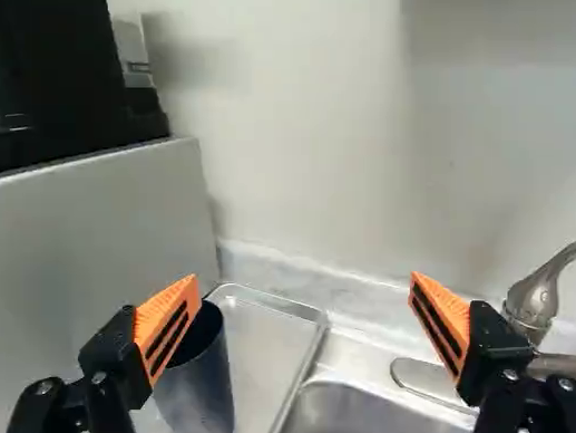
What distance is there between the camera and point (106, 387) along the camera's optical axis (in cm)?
10.2

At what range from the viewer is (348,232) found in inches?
18.25

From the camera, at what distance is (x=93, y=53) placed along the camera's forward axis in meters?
0.315

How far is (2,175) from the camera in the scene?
0.811ft

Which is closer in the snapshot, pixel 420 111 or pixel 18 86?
pixel 18 86

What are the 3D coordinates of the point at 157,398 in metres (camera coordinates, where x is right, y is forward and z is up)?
(-0.128, 0.266, -0.180)

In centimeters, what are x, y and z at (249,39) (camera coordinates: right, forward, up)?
(-5.9, 41.0, 26.9)

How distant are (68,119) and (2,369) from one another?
25.7 cm

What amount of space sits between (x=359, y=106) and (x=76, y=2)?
0.348 m

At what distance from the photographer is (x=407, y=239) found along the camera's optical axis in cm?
42.3

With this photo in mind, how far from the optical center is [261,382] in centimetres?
39.0

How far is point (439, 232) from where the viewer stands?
1.304ft

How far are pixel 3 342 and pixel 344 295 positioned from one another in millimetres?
439

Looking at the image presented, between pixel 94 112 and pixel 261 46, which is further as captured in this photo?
pixel 261 46

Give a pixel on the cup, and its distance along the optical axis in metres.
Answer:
(197, 393), 0.264 metres

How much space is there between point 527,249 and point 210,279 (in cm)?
52.1

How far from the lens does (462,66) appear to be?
0.312 m

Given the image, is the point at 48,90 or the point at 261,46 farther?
the point at 261,46

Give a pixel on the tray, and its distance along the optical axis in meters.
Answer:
(283, 307), 0.513 meters
